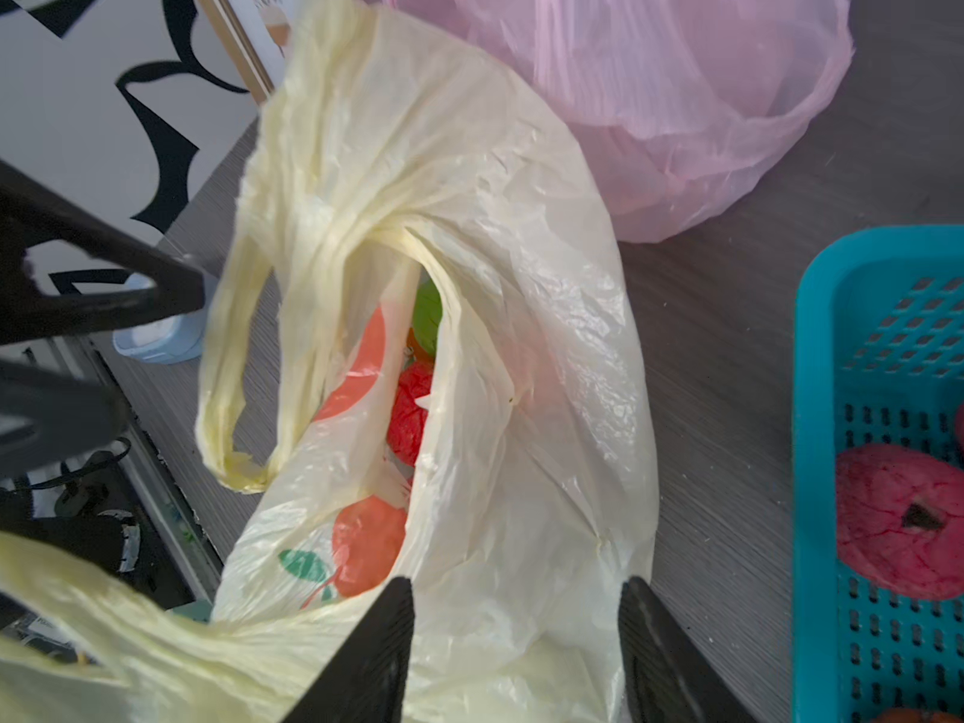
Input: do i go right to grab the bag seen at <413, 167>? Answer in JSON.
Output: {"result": false}
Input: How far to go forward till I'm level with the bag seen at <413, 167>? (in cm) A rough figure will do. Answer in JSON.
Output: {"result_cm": 10}
